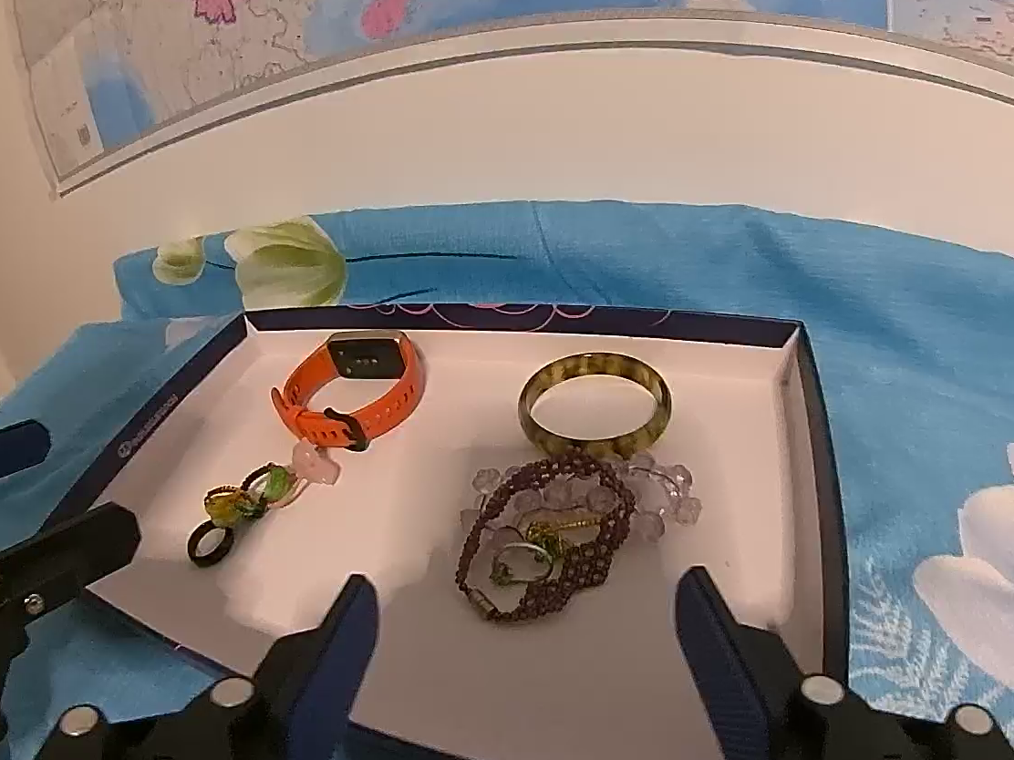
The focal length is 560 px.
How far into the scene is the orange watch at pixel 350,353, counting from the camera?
26.1 cm
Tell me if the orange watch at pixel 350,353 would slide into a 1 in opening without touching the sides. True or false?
false
